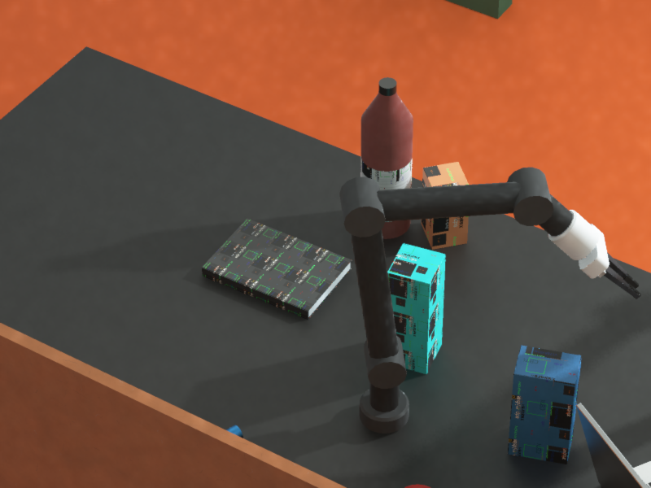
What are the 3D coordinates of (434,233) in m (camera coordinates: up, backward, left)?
(0.018, -3.631, -0.189)

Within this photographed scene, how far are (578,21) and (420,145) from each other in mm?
681

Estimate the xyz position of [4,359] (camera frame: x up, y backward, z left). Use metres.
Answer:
(-0.167, -3.047, 0.464)

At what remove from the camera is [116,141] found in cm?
387.7

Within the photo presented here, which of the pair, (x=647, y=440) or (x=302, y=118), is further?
(x=302, y=118)

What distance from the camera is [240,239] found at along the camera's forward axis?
143.60 inches

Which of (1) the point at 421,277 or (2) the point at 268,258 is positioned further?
(2) the point at 268,258

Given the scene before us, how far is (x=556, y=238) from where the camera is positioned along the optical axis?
3.141 m

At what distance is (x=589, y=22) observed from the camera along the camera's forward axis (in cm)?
565.9

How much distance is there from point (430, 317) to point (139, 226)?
62.3cm

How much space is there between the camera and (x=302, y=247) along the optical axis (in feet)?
11.913

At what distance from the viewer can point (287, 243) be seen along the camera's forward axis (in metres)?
3.639

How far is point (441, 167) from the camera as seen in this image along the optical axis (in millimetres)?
3614

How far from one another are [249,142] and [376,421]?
2.479 feet

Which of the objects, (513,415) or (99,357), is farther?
(99,357)

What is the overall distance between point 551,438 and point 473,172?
2006 mm

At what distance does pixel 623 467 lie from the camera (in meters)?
3.018
